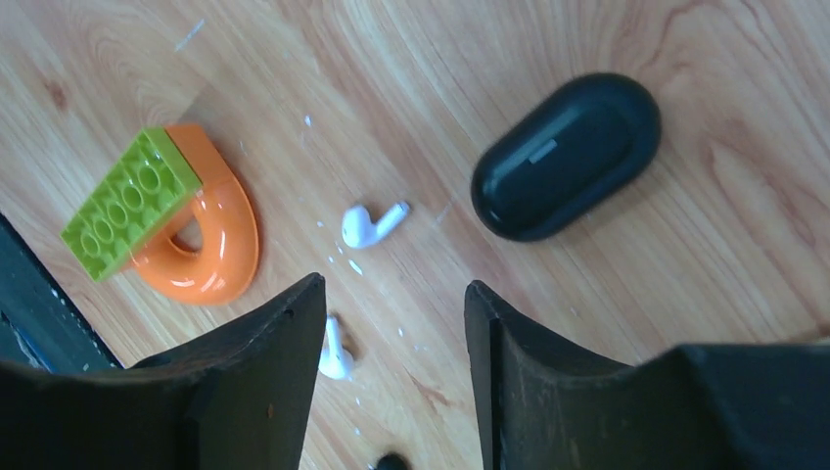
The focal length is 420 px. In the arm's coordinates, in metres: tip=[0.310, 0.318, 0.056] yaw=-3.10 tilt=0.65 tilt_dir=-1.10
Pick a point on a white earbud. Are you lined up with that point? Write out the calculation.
White earbud: pixel (364, 232)
Spot straight below the gripper: (426, 247)
Gap right in the image ≈ -0.026 m
Gap up in the image ≈ 0.007 m
Image right, in the arm's axes = (cos(yaw), sin(yaw)) = (cos(-3.10), sin(-3.10)) = (-0.999, -0.042)
Image up, in the arm's axes = (-sin(yaw), cos(yaw)) = (0.042, -0.999)
Move = gap right * image right + gap up * image up = -0.026 * (-0.999, -0.042) + 0.007 * (0.042, -0.999) = (0.026, -0.006) m
New position = tip + move = (0.310, 0.318) + (0.026, -0.006) = (0.336, 0.312) m
Length of the move = sqrt(0.026^2 + (-0.006)^2) = 0.027 m
Lined up (within 0.02 m)? 0.027 >= 0.02, so no
